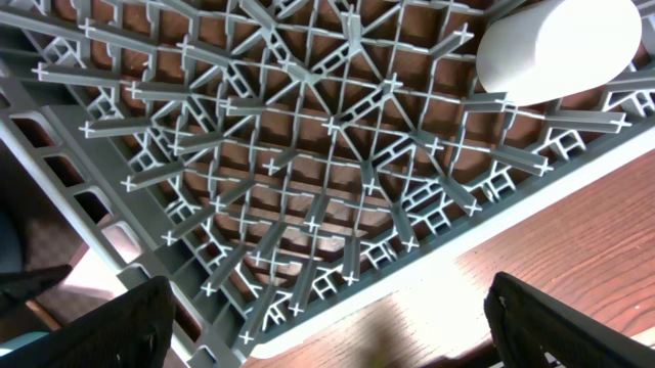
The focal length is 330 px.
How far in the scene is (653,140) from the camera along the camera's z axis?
271 millimetres

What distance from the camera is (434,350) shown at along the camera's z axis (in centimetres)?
36.9

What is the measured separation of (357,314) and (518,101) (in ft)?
0.866

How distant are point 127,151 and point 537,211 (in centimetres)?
40.5

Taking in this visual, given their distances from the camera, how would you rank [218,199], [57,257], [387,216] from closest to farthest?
[218,199] → [387,216] → [57,257]

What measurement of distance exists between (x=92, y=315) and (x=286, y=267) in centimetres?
29.8

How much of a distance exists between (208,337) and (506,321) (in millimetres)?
294

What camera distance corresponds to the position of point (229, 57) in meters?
0.304

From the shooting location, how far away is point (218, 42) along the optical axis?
315 mm

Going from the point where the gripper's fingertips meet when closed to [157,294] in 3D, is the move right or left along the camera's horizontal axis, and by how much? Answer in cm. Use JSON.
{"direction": "left", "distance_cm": 4.7}

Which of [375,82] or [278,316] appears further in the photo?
[278,316]

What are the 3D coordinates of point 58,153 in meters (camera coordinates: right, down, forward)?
(-0.228, -0.024, 0.282)

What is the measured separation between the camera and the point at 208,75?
313 millimetres

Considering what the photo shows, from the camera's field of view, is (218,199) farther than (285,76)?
No

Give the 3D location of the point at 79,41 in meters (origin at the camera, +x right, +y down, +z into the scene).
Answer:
(-0.237, -0.136, 0.318)

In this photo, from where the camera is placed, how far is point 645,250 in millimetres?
324

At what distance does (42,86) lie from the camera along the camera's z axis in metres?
0.306

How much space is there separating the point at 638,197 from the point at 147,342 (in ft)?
1.359

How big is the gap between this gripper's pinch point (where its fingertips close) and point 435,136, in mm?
231

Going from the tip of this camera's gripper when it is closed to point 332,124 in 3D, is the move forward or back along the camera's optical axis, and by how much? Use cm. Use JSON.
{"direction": "forward", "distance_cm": 21.2}

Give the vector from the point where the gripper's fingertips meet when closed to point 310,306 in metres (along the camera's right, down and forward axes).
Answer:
(-0.014, 0.098, 0.261)

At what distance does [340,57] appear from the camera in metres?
0.298

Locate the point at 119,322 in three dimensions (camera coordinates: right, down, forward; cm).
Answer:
(-4.8, 3.3, 7.7)

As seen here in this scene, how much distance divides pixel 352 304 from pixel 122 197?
0.804 ft

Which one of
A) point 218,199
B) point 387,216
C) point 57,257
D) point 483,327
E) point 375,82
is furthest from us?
point 57,257

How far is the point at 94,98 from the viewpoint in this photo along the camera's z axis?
34.0 cm
